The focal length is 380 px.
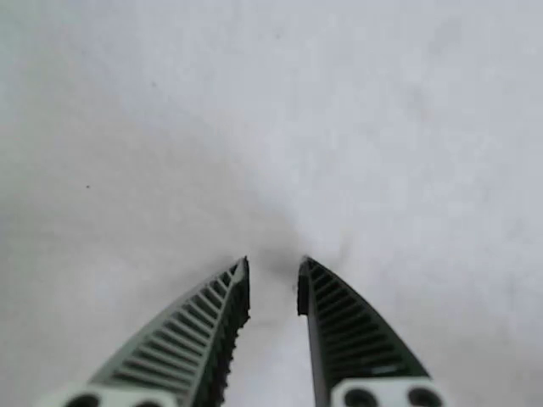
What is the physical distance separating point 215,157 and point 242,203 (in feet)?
0.057

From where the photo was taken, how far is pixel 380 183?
0.124 meters

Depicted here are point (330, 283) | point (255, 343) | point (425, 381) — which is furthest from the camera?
point (255, 343)

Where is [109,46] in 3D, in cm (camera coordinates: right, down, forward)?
(-5.1, -4.9, 12.0)

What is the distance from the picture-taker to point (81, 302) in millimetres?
135

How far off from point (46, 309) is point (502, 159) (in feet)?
0.529

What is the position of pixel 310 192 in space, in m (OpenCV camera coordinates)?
(0.013, -0.004, 0.125)

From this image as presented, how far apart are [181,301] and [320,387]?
1.68 inches

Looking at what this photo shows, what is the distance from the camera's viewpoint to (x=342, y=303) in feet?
0.331

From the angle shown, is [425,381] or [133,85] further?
[133,85]

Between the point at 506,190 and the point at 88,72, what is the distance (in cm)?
13.8

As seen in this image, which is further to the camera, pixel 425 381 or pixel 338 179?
pixel 338 179

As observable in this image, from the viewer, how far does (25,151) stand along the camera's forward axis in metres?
0.127

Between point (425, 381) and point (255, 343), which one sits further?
point (255, 343)

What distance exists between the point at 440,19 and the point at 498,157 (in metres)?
0.046

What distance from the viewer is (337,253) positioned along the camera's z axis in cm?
12.8

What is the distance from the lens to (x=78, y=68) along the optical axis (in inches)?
4.78

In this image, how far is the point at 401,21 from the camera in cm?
11.6

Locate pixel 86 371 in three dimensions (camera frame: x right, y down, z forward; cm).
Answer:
(-6.7, 6.1, 14.0)

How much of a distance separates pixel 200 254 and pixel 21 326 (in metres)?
0.071

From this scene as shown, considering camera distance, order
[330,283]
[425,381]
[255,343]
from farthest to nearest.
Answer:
1. [255,343]
2. [330,283]
3. [425,381]

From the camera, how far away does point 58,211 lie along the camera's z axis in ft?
0.425

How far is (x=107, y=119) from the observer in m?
0.124
